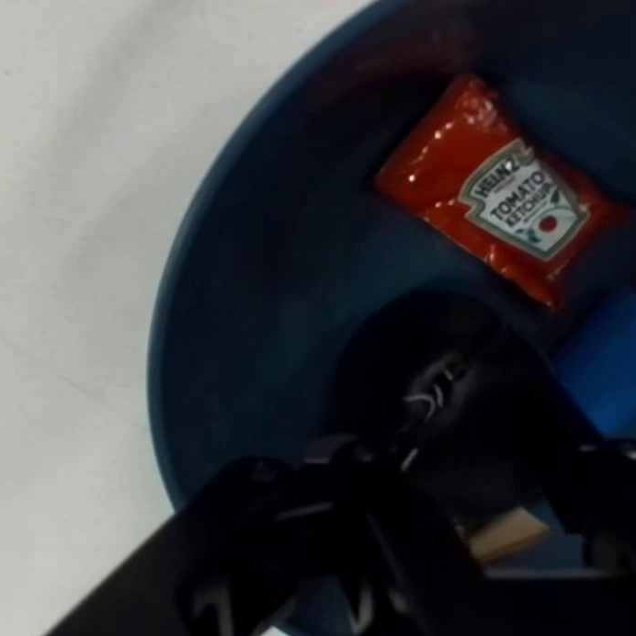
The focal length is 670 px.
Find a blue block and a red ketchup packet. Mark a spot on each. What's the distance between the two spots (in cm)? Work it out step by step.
Blue block: pixel (620, 359), depth ≈ 19.0 cm
Red ketchup packet: pixel (492, 198), depth ≈ 17.6 cm
Offset across the image ≈ 5.8 cm
Depth offset = 19.0 - 17.6 = 1.4 cm
Total distance = √(offset across the image² + depth offset²) = √(5.8² + 1.4²) = 6.0 cm
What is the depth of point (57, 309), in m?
0.190
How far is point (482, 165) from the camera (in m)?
0.171
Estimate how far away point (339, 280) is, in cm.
18.9
